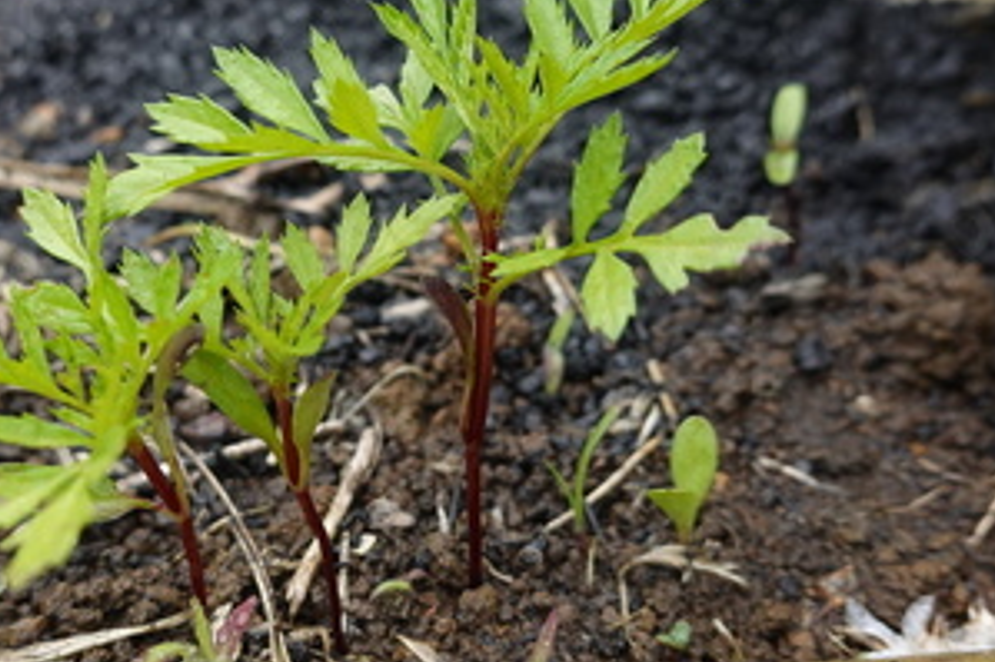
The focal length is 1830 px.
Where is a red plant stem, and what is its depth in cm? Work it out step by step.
Location: (480, 390)
Endpoints: (470, 587), (487, 214)
Span in the image = √((487 − 470)² + (587 − 214)²) = 373 px
True span ≈ 4.6 cm
Distance from the camera = focal length × true span / span in the image = 1830 × 4.6 / 373 = 22.6 cm
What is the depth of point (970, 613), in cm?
25.2
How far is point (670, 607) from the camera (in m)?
0.242
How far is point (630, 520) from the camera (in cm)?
25.7
